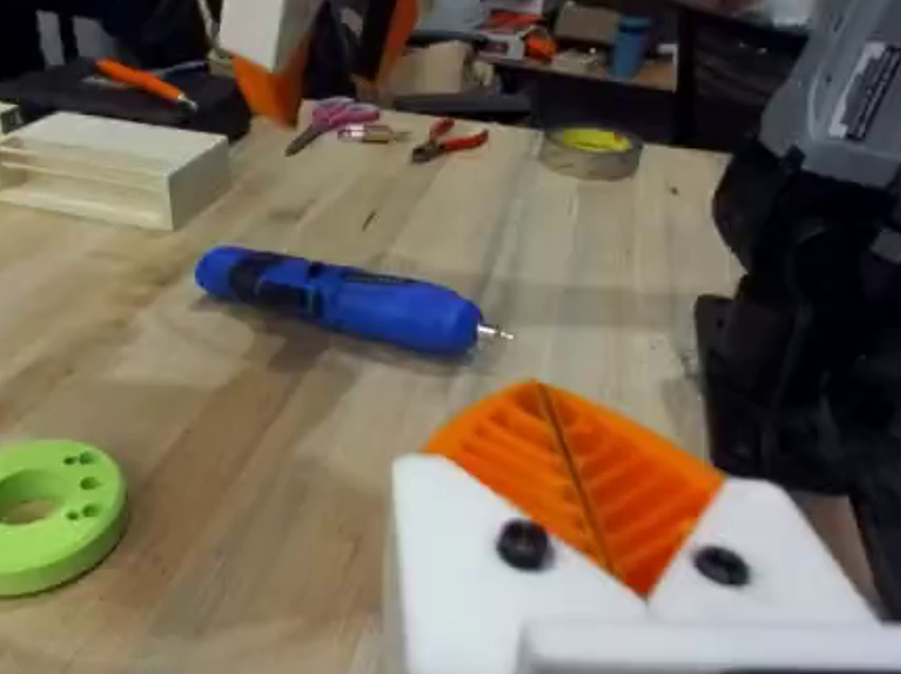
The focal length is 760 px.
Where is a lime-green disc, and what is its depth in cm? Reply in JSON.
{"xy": [24, 515], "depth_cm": 37.1}
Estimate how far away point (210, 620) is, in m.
0.33
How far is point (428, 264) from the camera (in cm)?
62.1
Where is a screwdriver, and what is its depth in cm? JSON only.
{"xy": [388, 308], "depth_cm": 48.9}
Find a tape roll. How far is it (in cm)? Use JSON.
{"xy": [594, 153], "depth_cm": 79.3}
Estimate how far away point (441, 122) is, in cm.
91.9
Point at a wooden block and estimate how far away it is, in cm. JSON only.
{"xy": [122, 172], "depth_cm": 64.9}
